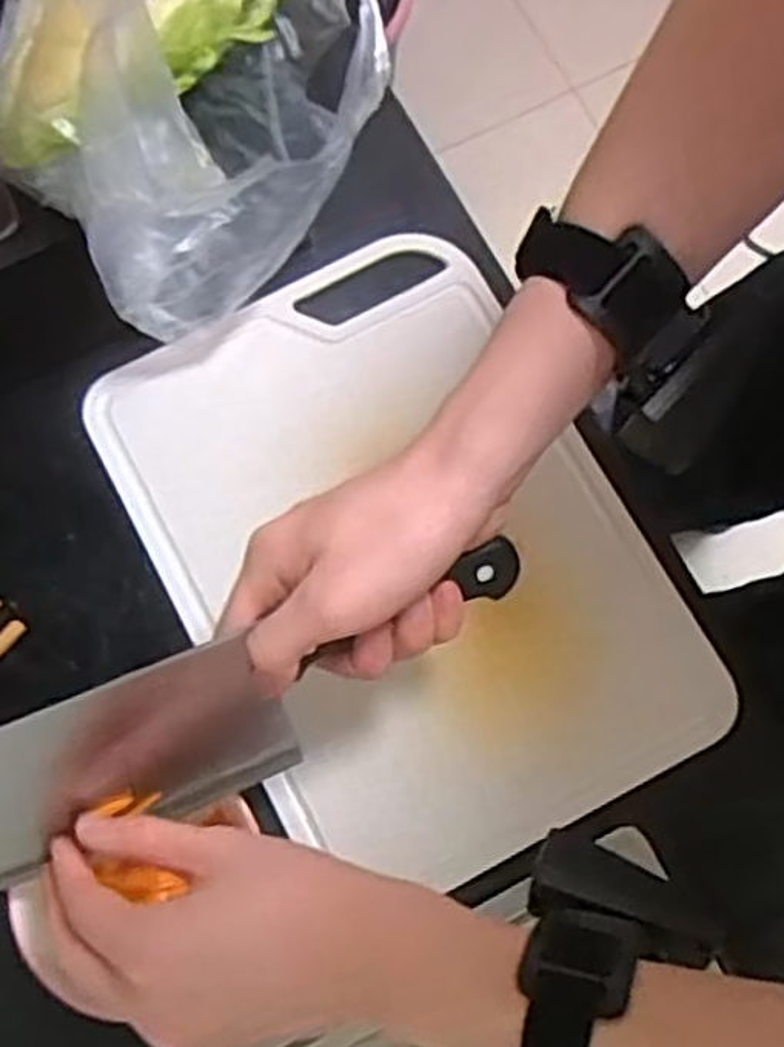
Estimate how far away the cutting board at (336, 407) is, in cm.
55.6
